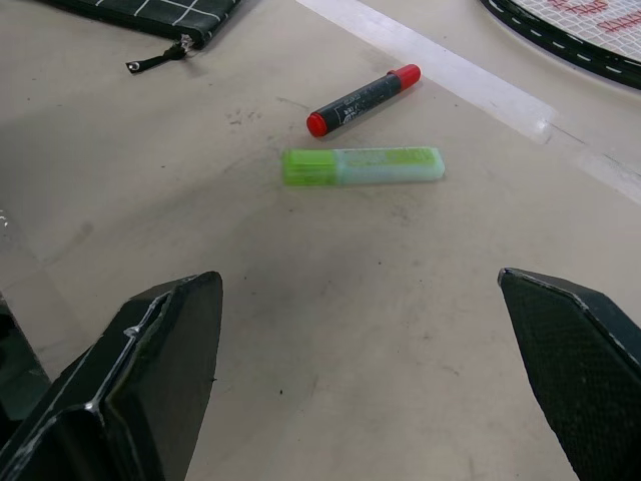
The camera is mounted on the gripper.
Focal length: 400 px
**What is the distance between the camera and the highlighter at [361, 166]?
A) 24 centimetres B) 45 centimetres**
A)

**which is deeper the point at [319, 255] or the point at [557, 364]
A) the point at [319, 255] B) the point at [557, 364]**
A)

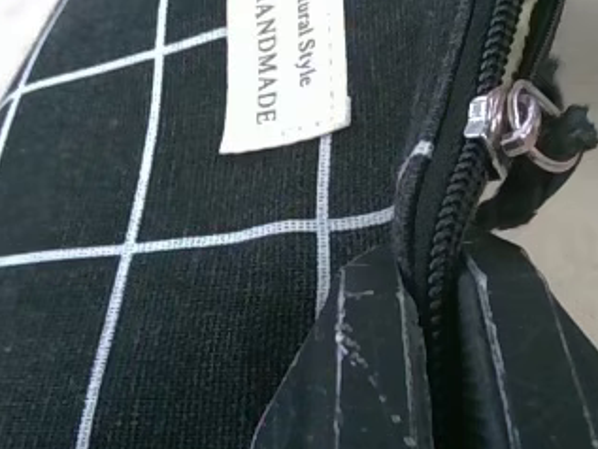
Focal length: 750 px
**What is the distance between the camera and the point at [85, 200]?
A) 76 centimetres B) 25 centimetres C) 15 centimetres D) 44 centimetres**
C)

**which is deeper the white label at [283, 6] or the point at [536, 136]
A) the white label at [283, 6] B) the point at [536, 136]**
A)

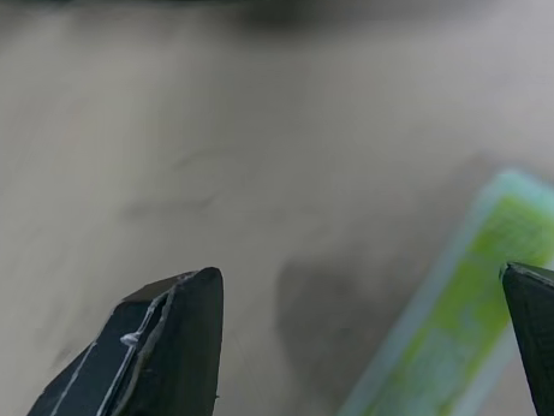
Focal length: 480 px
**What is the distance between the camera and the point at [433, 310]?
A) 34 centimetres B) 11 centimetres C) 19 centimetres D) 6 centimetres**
B)

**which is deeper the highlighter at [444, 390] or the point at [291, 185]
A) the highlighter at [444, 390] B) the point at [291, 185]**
B)

